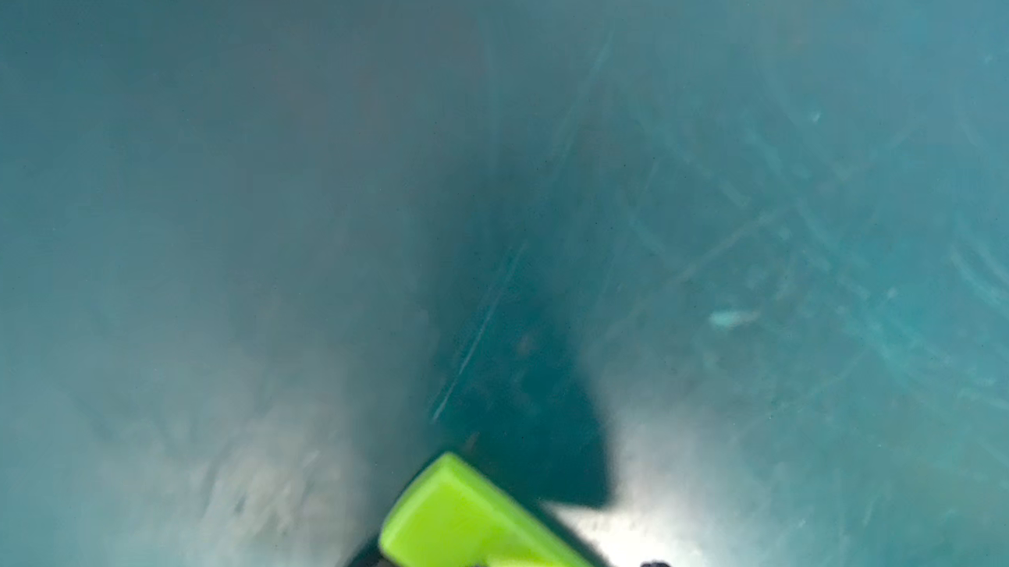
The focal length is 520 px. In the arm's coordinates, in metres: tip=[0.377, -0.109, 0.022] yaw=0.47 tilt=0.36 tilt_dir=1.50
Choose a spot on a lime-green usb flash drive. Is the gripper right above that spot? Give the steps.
Lime-green usb flash drive: pixel (477, 530)
Spot straight below the gripper: (561, 515)
Error right in the picture ≈ -0.017 m
Error up in the picture ≈ 0.003 m
Picture right, in the arm's axes = (cos(yaw), sin(yaw)) = (cos(0.47), sin(0.47)) = (0.892, 0.453)
Picture up, in the arm's axes = (-sin(yaw), cos(yaw)) = (-0.453, 0.892)
Move = error right × picture right + error up × picture up = -0.017 × (0.892, 0.453) + 0.003 × (-0.453, 0.892) = (-0.017, -0.005) m
Goal = tip + move = (0.377, -0.109) + (-0.017, -0.005) = (0.360, -0.114) m
Distance to move = √((-0.017)² + (-0.005)²) = 0.018 m
Lined up (within 0.02 m)? 0.018 < 0.02, so yes
